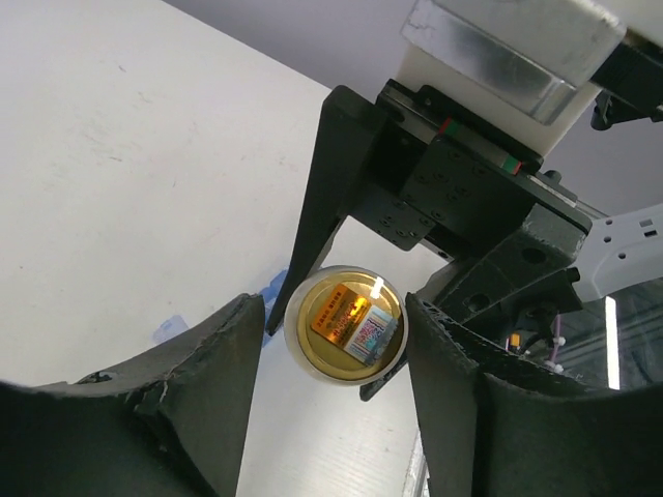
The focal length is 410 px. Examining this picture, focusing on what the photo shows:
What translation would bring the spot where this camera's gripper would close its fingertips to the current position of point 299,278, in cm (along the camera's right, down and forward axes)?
(-1.5, -0.7, 3.4)

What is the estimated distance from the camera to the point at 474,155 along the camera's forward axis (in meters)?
0.137

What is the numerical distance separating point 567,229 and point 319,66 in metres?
0.588

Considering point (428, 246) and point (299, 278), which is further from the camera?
point (428, 246)

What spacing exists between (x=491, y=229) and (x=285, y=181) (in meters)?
0.370

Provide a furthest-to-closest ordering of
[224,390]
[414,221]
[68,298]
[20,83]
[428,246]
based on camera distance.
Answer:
1. [20,83]
2. [68,298]
3. [428,246]
4. [414,221]
5. [224,390]

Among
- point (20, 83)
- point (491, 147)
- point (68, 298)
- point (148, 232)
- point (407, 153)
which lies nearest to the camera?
point (491, 147)

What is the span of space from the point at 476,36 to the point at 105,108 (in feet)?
1.653

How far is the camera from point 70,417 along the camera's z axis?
0.153ft

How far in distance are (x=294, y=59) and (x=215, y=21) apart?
0.138 metres

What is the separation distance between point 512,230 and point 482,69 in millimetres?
65

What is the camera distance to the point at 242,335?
0.387ft

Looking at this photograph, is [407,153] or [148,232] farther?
[148,232]

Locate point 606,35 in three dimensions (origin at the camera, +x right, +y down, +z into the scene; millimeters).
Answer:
(54, -43, 79)

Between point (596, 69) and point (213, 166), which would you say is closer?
point (596, 69)

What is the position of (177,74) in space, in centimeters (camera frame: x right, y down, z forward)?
(-20.5, -23.8, 53.7)

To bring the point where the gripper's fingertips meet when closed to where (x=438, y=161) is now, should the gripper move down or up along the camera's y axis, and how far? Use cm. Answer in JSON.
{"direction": "up", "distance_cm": 5.1}

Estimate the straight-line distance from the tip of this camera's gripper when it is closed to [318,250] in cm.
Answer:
3.4

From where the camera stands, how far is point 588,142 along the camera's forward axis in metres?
0.596

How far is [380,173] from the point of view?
0.181m

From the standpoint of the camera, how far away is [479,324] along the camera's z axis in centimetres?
45.1

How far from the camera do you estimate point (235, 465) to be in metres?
0.111

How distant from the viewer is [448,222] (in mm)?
174

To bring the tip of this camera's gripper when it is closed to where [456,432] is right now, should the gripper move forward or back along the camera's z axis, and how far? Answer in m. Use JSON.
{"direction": "back", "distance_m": 0.067}

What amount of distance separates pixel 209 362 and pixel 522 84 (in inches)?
3.62

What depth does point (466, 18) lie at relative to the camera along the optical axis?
0.283 feet

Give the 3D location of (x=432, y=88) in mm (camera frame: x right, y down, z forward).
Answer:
(35, -57, 140)
